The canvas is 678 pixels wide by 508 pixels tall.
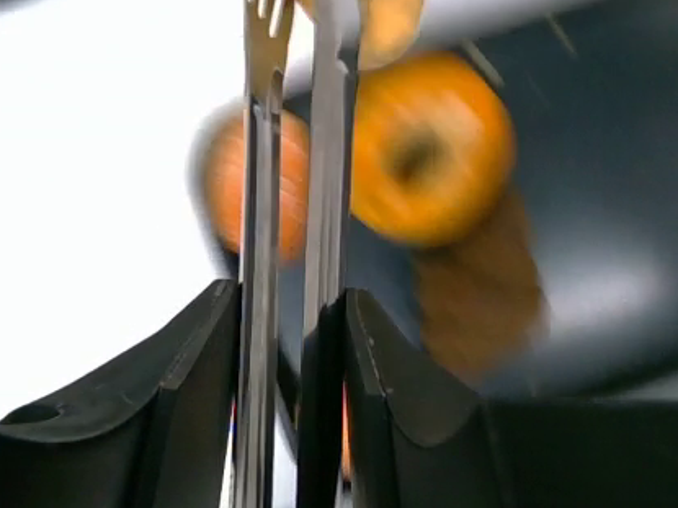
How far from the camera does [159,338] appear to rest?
0.108m

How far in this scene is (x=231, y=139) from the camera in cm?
33.7

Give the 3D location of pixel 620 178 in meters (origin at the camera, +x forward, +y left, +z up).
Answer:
(0.381, -0.165, 0.044)

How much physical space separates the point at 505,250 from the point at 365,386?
0.273 m

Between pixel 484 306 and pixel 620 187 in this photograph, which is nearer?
pixel 484 306

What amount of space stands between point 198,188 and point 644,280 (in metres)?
0.270

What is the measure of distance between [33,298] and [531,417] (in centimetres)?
38.2

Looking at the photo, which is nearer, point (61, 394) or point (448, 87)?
point (61, 394)

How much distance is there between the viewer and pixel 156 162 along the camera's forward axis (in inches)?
14.11

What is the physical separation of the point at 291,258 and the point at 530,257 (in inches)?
5.12

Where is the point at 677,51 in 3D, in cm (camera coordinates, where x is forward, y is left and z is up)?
(36.9, -19.4, 11.7)

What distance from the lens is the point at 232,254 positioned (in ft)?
1.160

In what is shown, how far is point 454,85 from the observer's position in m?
0.331

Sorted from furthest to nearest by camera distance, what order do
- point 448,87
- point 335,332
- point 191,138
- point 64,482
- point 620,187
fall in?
point 620,187 > point 191,138 > point 448,87 > point 335,332 > point 64,482

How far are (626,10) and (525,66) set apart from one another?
66 millimetres

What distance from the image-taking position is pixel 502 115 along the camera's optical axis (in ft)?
1.113

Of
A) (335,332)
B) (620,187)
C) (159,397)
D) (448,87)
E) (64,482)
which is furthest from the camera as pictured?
(620,187)

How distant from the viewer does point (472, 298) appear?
1.123ft

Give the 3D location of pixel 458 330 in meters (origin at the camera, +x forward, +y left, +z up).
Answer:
(0.349, -0.064, -0.041)

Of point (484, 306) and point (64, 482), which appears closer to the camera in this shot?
point (64, 482)

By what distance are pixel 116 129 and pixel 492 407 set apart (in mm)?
354

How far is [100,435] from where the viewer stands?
6.1 cm

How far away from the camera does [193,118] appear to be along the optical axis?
0.355 m
